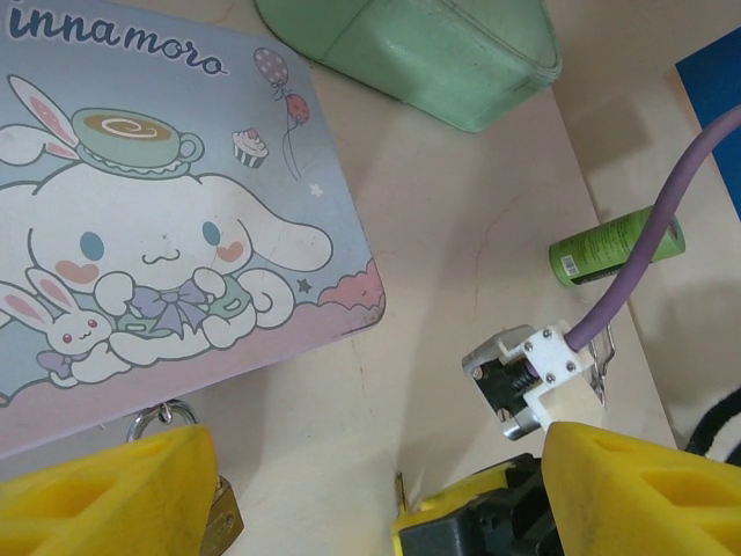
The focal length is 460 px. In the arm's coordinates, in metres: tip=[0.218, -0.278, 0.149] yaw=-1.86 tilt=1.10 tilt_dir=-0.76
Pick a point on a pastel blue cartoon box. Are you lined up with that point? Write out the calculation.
Pastel blue cartoon box: at (183, 248)
Spot straight below the gripper: (247, 460)
Gap right in the image ~ -0.030 m
Gap up in the image ~ 0.060 m
Image right, in the arm's axes = (cos(yaw), sin(yaw)) = (cos(-1.86), sin(-1.86)) = (-0.285, -0.958)
Image up, in the arm's axes = (-sin(yaw), cos(yaw)) = (0.958, -0.285)
Move = gap right * image right + gap up * image up = -0.030 * (-0.285, -0.958) + 0.060 * (0.958, -0.285) = (0.066, 0.012) m
Goal = tip + move = (0.218, -0.278) + (0.066, 0.012) = (0.284, -0.266) m
Distance to move = sqrt(0.066**2 + 0.012**2) = 0.067 m
Lined up (within 0.02 m)? 0.067 >= 0.02, so no
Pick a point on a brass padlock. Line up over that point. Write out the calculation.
Brass padlock: at (225, 524)
Spot straight below the gripper: (247, 460)
Gap right in the image ~ 0.021 m, after correcting for the viewing angle (in raw pixels, the point is left of the landing spot)
Gap up in the image ~ -0.019 m
Image right, in the arm's axes = (cos(yaw), sin(yaw)) = (cos(-1.86), sin(-1.86)) = (-0.285, -0.958)
Image up, in the arm's axes = (-sin(yaw), cos(yaw)) = (0.958, -0.285)
Move = gap right * image right + gap up * image up = 0.021 * (-0.285, -0.958) + (-0.019) * (0.958, -0.285) = (-0.024, -0.015) m
Goal = tip + move = (0.218, -0.278) + (-0.024, -0.015) = (0.194, -0.293) m
Distance to move = sqrt((-0.024)**2 + (-0.015)**2) = 0.028 m
Lined up to begin with (within 0.02 m)? 0.028 >= 0.02, so no
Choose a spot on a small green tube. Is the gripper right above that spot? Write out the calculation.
Small green tube: at (591, 255)
Spot straight below the gripper: (247, 460)
Gap right in the image ~ 0.338 m
Gap up in the image ~ 0.197 m
Image right, in the arm's axes = (cos(yaw), sin(yaw)) = (cos(-1.86), sin(-1.86)) = (-0.285, -0.958)
Image up, in the arm's axes = (-sin(yaw), cos(yaw)) = (0.958, -0.285)
Move = gap right * image right + gap up * image up = 0.338 * (-0.285, -0.958) + 0.197 * (0.958, -0.285) = (0.092, -0.380) m
Goal = tip + move = (0.218, -0.278) + (0.092, -0.380) = (0.310, -0.658) m
Distance to move = sqrt(0.092**2 + (-0.380)**2) = 0.391 m
Lined up (within 0.02 m)? 0.391 >= 0.02, so no
